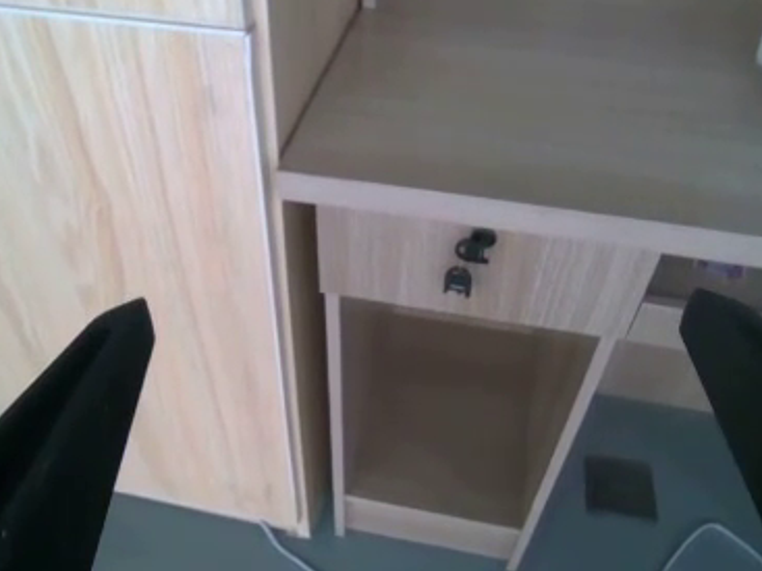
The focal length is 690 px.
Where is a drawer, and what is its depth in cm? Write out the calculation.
Pixel: (555, 283)
Opposite edges: (321, 251), (642, 295)
Apparent size = sqrt((642 - 321)^2 + (295 - 251)^2) = 324 px
Real size ≈ 28.1 cm
Depth = focal length * real size / apparent size = 690 * 28.1 / 324 = 59.8 cm
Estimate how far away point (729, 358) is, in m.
0.114
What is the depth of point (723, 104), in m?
0.636
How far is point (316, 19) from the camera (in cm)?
60.0
